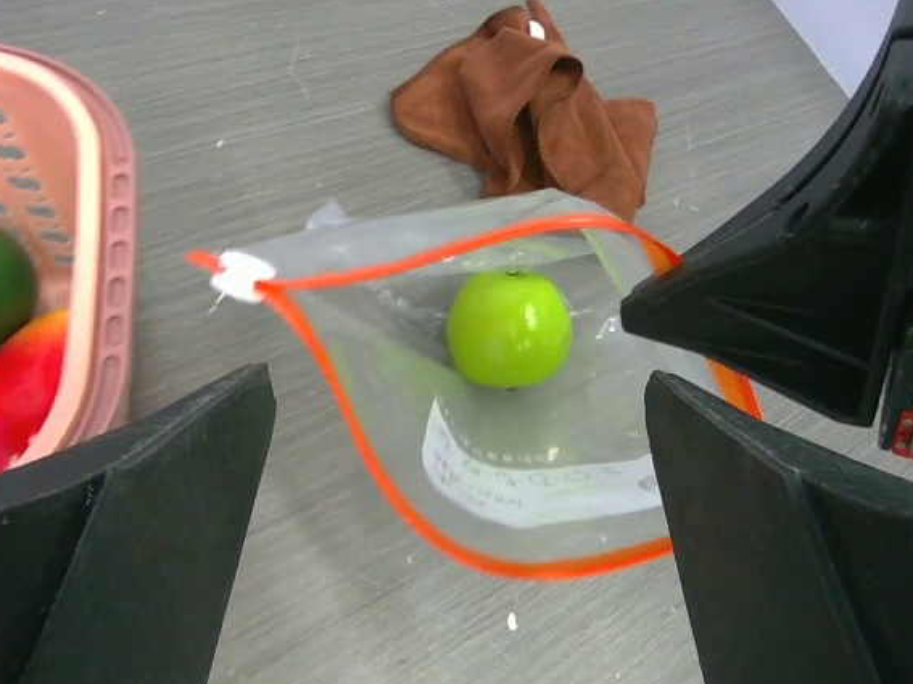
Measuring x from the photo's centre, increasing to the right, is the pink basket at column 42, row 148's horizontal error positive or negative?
Negative

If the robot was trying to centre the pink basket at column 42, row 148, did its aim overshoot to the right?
Yes

